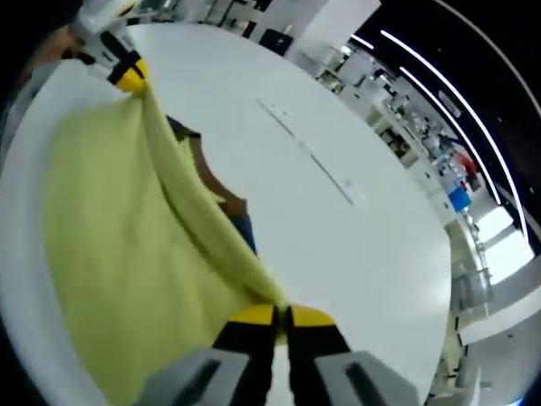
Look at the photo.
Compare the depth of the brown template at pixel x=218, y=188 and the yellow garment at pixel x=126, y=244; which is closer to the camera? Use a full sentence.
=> Between the brown template at pixel x=218, y=188 and the yellow garment at pixel x=126, y=244, the lens is nearest to the yellow garment.
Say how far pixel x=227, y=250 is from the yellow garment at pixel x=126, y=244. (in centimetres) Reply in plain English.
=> Straight-line distance, pixel x=227, y=250 to the yellow garment at pixel x=126, y=244: 8.4 cm.
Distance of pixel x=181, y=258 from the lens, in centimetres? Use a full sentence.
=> From where the picture was taken, pixel x=181, y=258 is about 13.4 cm away.
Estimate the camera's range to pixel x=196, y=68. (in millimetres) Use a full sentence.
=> Looking through the camera, pixel x=196, y=68 is about 362 mm away.
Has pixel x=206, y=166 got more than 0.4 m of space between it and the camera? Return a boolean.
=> False
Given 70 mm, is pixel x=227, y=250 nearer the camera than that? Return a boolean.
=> False
